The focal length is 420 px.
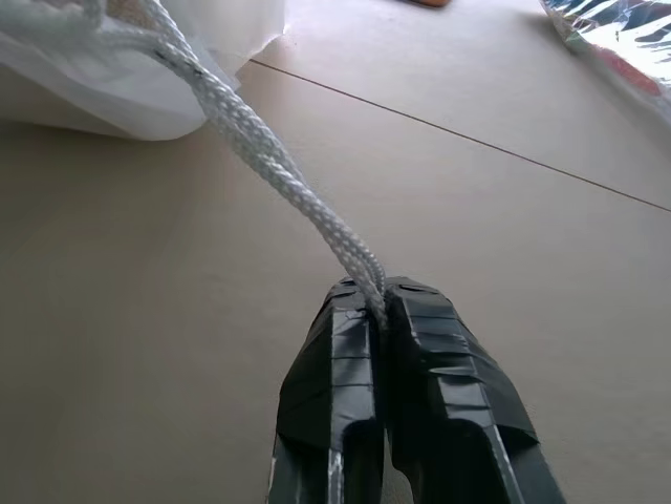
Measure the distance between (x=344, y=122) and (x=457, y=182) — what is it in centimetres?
6.7

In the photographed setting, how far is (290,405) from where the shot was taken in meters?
0.062

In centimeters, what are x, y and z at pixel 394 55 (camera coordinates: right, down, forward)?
(4.4, -13.4, 27.9)

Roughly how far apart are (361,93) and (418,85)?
41mm

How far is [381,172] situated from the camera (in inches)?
7.45

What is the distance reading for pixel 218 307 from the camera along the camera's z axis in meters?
0.127

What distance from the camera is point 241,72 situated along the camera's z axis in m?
0.237

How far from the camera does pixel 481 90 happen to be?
260mm

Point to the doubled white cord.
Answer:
(263, 159)

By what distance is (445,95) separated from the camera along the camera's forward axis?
249 millimetres

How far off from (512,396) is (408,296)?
0.024 meters

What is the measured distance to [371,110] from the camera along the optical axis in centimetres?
22.6

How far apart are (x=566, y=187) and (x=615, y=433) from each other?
128 mm

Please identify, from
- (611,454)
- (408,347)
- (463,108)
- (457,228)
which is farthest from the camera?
(463,108)

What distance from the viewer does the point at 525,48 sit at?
1.083 ft

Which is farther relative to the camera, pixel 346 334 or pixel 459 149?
pixel 459 149

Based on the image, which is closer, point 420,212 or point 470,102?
point 420,212

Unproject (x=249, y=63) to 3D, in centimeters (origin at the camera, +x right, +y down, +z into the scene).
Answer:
(-4.8, -11.3, 24.7)
